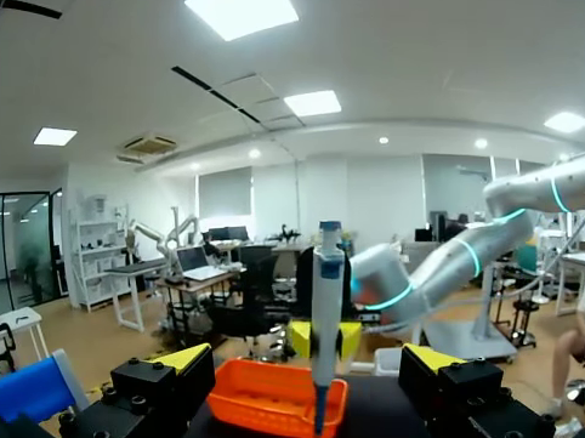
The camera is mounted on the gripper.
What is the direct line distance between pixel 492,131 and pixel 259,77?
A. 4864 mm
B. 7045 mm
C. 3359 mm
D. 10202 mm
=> C
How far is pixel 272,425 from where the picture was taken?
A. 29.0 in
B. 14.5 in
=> B
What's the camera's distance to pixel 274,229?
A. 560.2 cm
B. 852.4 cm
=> A
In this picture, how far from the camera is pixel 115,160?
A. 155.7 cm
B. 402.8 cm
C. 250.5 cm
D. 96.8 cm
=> B
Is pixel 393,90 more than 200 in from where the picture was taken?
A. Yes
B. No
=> B
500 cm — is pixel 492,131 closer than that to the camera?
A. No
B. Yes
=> B
